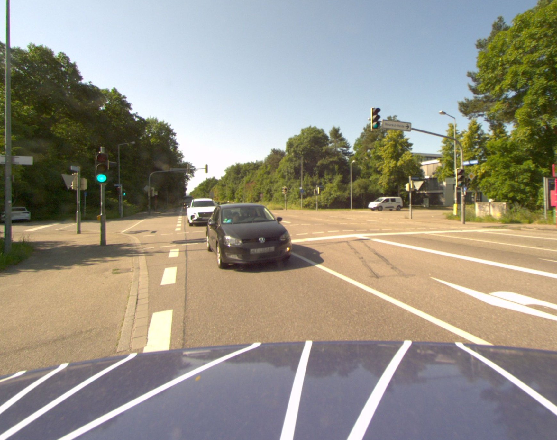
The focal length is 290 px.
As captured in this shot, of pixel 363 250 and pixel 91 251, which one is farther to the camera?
pixel 91 251

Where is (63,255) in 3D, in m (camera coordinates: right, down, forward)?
(-7.05, 1.14, 10.76)

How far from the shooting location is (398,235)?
11.7 metres

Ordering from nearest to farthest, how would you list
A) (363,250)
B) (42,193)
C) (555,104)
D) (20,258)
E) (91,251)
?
(363,250)
(20,258)
(91,251)
(555,104)
(42,193)

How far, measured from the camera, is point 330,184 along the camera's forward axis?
1888 inches

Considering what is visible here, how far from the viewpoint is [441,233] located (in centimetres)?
1236

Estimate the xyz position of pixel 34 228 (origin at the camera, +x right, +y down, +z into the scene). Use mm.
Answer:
(-15537, 454, 20923)

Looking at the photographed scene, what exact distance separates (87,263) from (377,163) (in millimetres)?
42929

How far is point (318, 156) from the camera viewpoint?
174 feet

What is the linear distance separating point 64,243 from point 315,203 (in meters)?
35.5

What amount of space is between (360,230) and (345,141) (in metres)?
41.6

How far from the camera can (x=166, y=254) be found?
9.93 meters

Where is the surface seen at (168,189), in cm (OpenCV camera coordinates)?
(-2686, -785, 7646)

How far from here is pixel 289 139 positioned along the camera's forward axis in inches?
2677

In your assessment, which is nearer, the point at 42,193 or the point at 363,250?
the point at 363,250

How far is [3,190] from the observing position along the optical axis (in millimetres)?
9358

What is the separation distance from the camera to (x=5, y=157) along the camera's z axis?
9393 millimetres

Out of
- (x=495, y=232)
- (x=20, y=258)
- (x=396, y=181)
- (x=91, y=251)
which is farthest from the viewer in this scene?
(x=396, y=181)

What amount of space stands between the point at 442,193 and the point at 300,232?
54.1 m

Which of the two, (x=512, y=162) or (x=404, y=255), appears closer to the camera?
(x=404, y=255)

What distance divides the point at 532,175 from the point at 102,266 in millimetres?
24933

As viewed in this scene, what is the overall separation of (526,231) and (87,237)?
2130cm

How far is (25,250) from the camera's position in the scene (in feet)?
36.2
